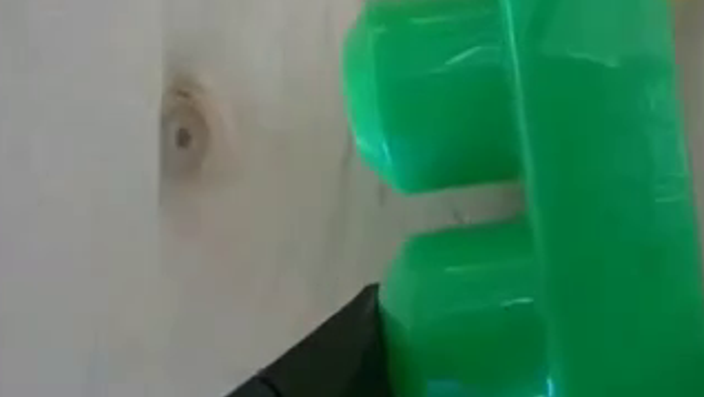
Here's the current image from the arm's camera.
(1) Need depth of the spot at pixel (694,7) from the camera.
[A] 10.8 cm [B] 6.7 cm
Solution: A
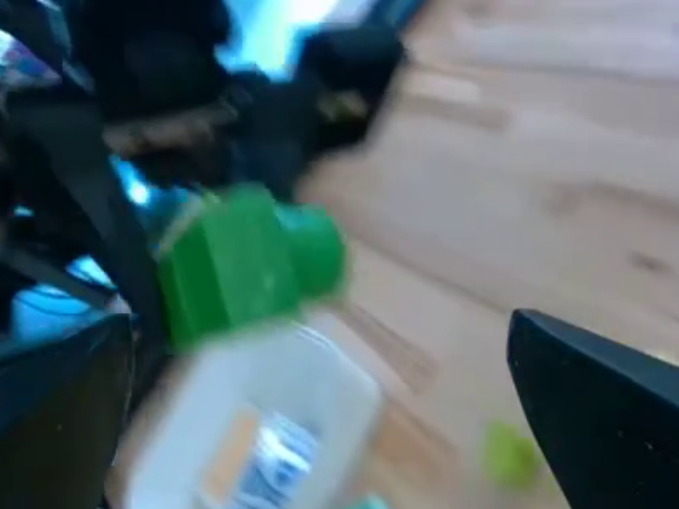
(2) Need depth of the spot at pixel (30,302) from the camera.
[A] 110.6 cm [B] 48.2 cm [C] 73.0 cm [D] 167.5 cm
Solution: D
